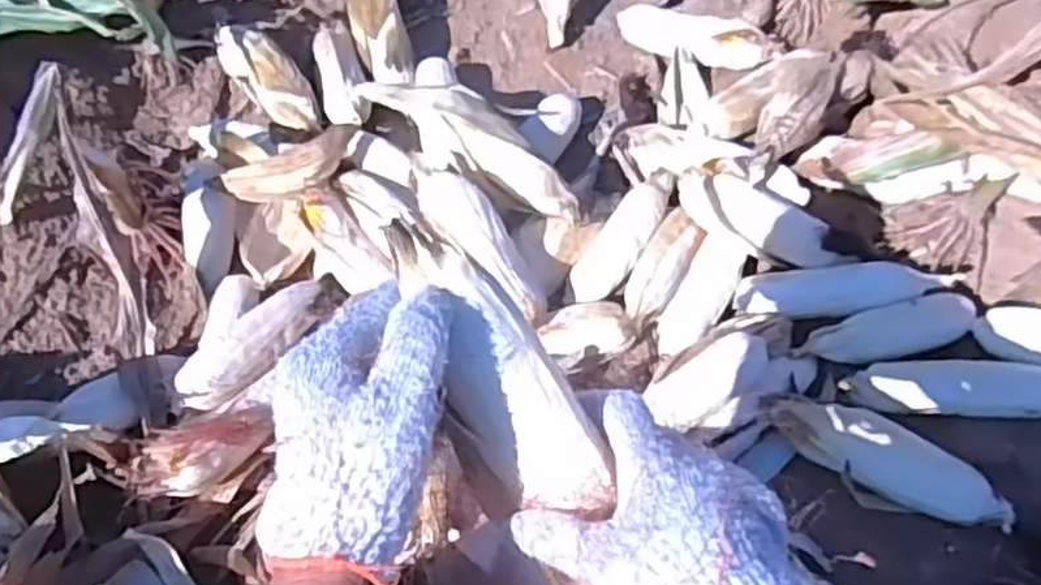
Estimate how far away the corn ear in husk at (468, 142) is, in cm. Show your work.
Opposite edges: (357, 92), (568, 186)
Real span: about 26.4 cm
Span in the image = sqrt((568 - 357)^2 + (186 - 92)^2) = 231 px
Focal length: about 830 px
Distance = focal length * real span / span in the image = 830 * 26.4 / 231 = 94.9 cm
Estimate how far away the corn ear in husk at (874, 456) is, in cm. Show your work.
Opposite edges: (770, 401), (1013, 522)
Real span: about 25.8 cm
Span in the image = sqrt((1013 - 770)^2 + (522 - 401)^2) = 271 px
Distance = focal length * real span / span in the image = 830 * 25.8 / 271 = 79.0 cm
